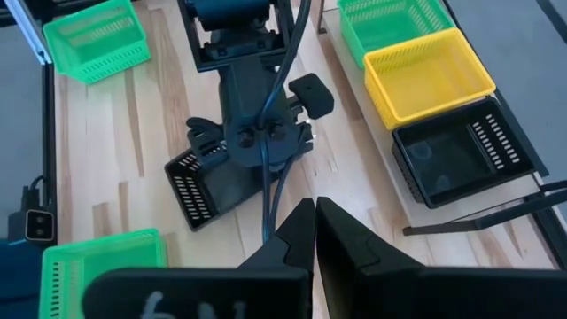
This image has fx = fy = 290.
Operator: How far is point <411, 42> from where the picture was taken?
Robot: 42.7 cm
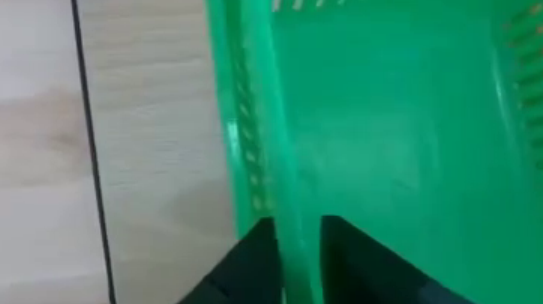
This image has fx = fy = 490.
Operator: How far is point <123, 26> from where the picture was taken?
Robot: 23.6 cm
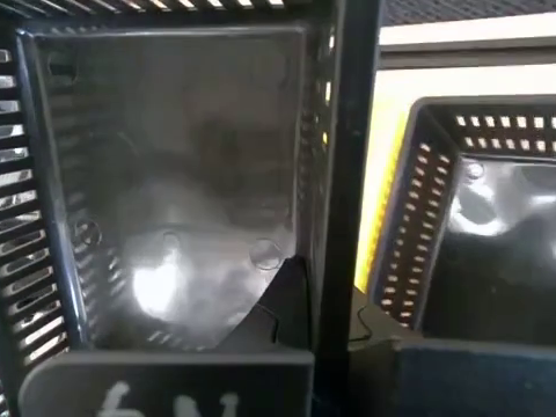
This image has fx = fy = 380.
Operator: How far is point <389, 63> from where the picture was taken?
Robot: 31.9 cm
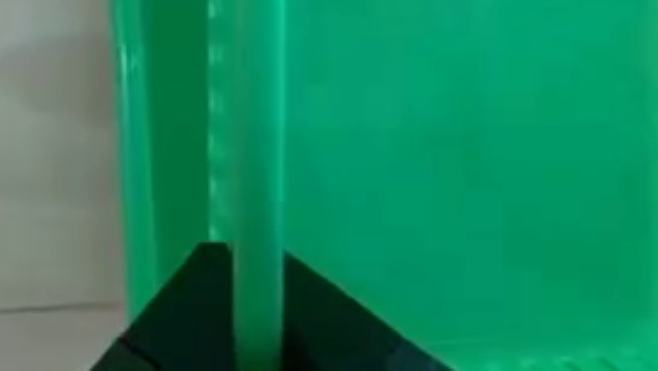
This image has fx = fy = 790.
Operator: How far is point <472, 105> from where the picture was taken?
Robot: 24.3 cm
